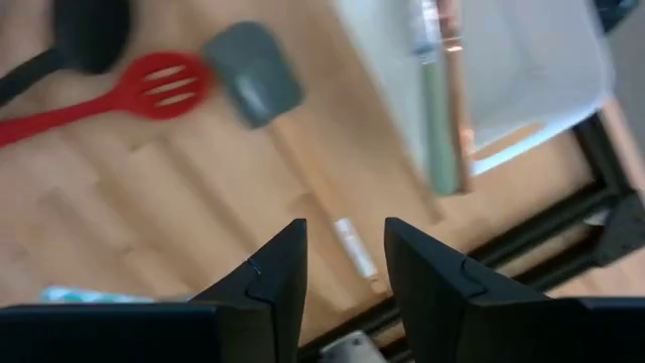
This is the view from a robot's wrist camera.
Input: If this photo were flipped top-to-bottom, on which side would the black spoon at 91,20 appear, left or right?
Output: left
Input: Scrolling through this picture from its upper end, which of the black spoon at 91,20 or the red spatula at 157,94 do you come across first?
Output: the black spoon
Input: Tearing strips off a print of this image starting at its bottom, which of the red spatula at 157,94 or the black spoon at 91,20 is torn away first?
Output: the red spatula
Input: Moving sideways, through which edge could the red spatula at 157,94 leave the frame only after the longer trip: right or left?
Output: right
